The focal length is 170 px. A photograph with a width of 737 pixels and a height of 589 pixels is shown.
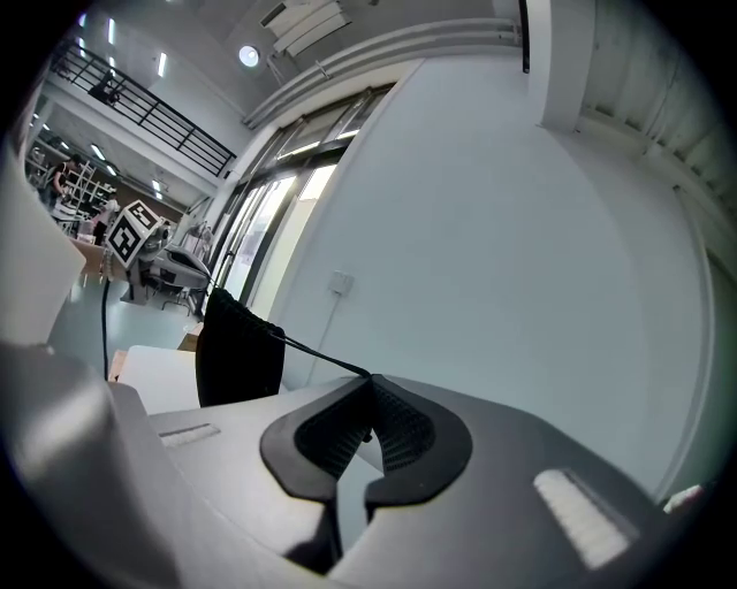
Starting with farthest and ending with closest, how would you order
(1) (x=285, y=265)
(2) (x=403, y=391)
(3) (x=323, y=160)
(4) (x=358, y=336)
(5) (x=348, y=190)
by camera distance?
(3) (x=323, y=160) → (1) (x=285, y=265) → (5) (x=348, y=190) → (4) (x=358, y=336) → (2) (x=403, y=391)

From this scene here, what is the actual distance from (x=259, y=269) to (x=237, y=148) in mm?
4897

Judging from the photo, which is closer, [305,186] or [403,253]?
[403,253]

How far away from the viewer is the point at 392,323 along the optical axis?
1.958 ft

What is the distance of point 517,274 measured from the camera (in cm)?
45.6

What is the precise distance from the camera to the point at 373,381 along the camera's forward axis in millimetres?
101

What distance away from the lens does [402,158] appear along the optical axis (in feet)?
2.555

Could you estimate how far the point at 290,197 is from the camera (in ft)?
5.626

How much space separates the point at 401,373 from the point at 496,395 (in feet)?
1.015

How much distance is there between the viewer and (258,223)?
1930 millimetres

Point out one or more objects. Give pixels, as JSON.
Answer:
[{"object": "bag", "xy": [237, 349]}, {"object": "cord", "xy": [318, 354]}]

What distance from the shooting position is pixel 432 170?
2.246ft

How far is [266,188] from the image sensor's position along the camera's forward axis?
2.140 metres

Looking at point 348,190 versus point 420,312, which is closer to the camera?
point 420,312

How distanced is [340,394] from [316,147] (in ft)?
8.296

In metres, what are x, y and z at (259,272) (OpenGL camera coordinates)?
(-1.122, 0.171, -1.615)

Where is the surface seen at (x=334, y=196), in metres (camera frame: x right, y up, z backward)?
(-0.192, 0.525, -0.905)

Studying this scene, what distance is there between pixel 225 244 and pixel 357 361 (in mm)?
3059
